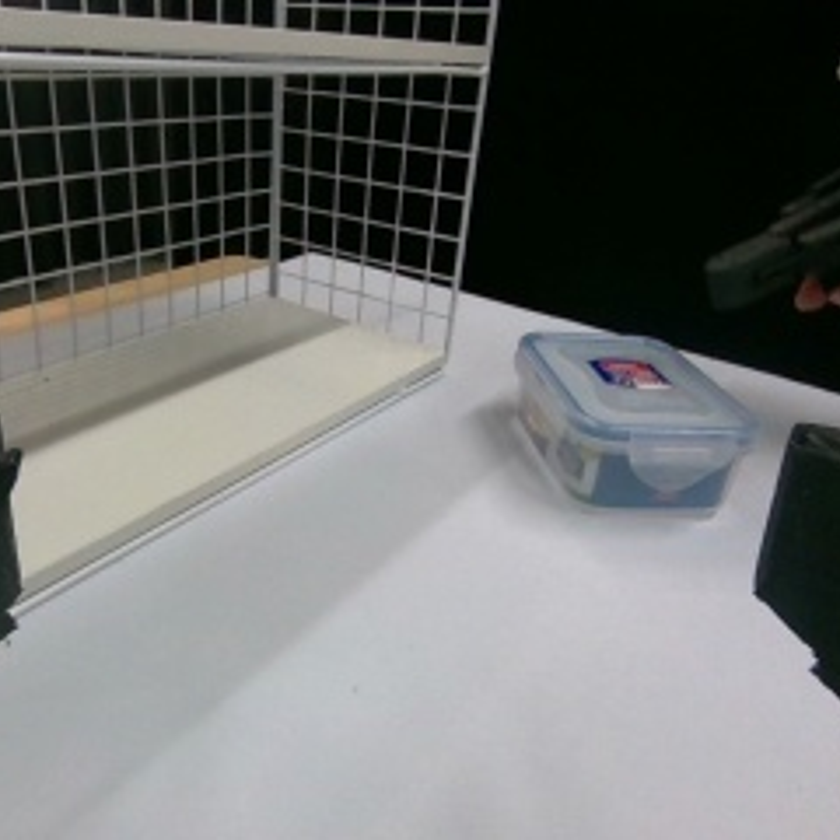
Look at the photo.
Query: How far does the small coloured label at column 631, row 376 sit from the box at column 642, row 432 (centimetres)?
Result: around 5.9 centimetres
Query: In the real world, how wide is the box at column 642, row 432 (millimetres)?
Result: around 111 millimetres
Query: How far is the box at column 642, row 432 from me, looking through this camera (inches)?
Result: around 13.7 inches
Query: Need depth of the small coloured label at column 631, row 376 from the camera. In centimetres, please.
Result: around 39.8 centimetres
